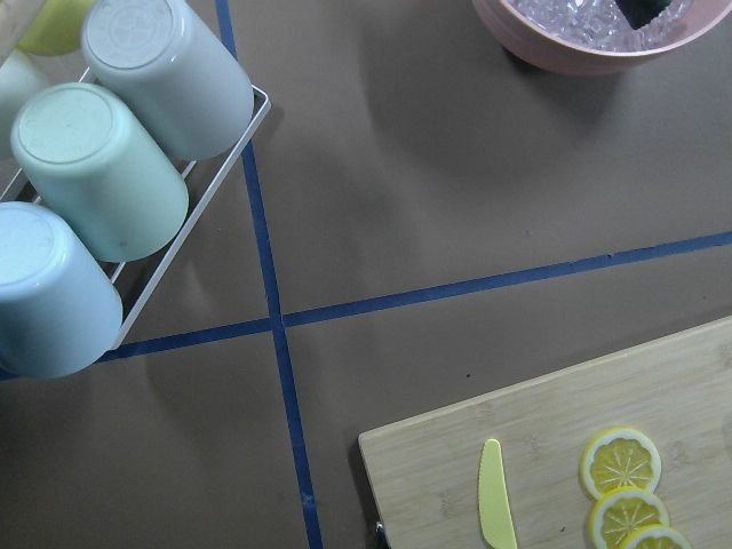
Q: Which is the more faraway one, the surface at (232, 132) or the surface at (180, 488)?
A: the surface at (180, 488)
Q: Which is the more faraway one, the surface at (565, 63) or the surface at (611, 89)?
A: the surface at (611, 89)
Q: Could you estimate how far the surface at (539, 389) is from the camera?
A: 0.398 m
Q: Compute the depth of the surface at (257, 136) in camera coordinates.
A: 0.420 m
Q: depth from camera for the surface at (255, 326)
A: 0.406 m
Q: Estimate the real-world distance between the surface at (611, 89) and the surface at (539, 389).
A: 0.250 m
